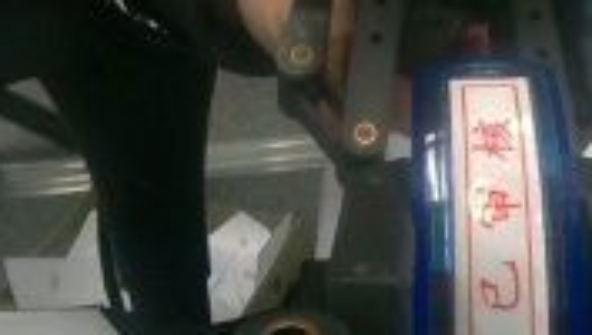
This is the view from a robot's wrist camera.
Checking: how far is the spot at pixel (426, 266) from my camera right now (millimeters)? 87 millimeters from the camera.
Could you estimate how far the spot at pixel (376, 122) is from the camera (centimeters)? 14.9 centimeters from the camera.
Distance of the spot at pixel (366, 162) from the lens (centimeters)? The depth is 14.8 centimeters.
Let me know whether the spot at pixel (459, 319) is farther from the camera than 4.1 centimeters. Yes.
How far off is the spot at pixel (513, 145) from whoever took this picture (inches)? Around 3.5 inches.
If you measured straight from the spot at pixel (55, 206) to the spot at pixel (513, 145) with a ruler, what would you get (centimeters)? I get 147.2 centimeters.
